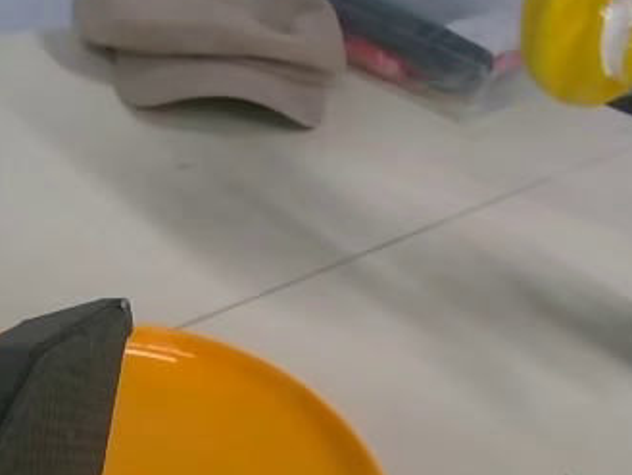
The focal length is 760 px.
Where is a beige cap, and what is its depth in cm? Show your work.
Position in the image: (191, 39)
Edges: (99, 47), (345, 56)
Apparent span = sqrt((345 - 99)^2 + (56 - 47)^2) = 246 px
Real span ≈ 19.3 cm
Depth = focal length * real span / apparent span = 760 * 19.3 / 246 = 59.6 cm
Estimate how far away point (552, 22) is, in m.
0.313
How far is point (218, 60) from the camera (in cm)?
55.7
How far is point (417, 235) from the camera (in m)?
0.473
